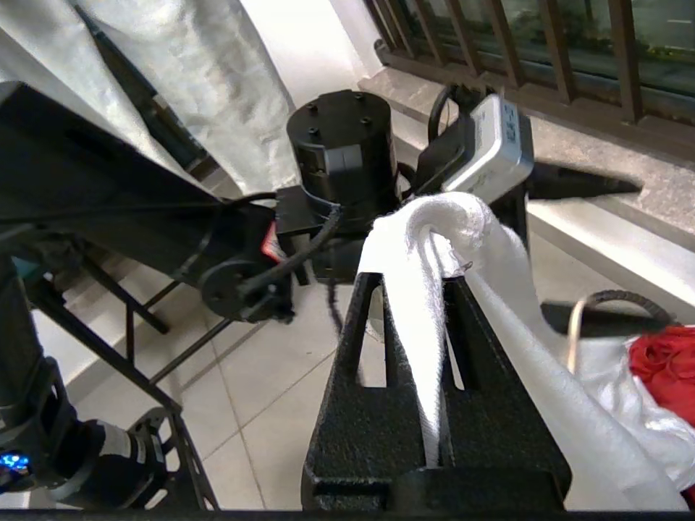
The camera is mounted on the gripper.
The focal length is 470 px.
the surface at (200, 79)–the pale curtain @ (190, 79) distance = 1.7 centimetres
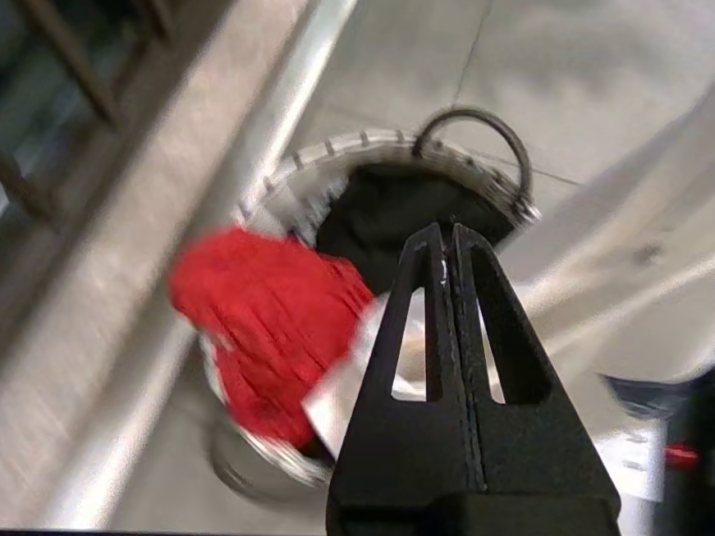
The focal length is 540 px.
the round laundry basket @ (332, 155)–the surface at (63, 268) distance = 31.7 centimetres
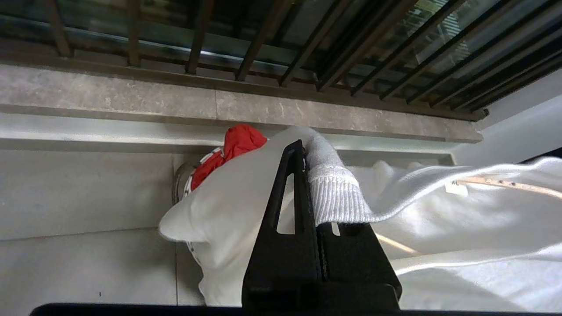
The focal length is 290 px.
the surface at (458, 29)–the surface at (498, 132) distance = 73.9 centimetres
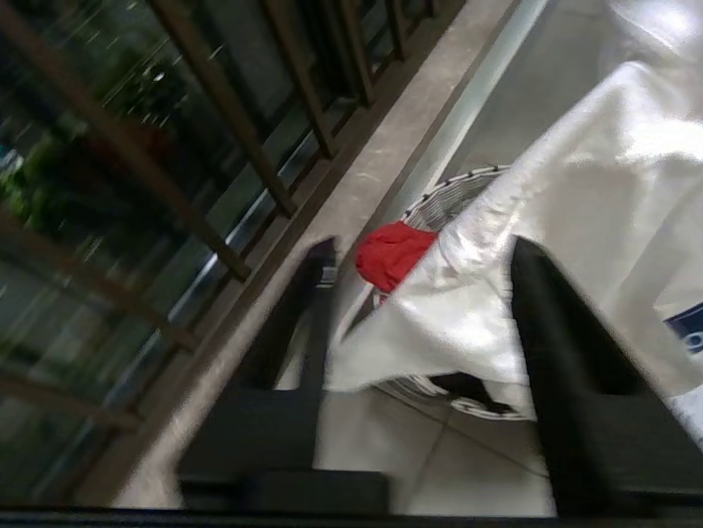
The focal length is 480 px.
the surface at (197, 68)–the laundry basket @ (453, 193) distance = 41.0 centimetres
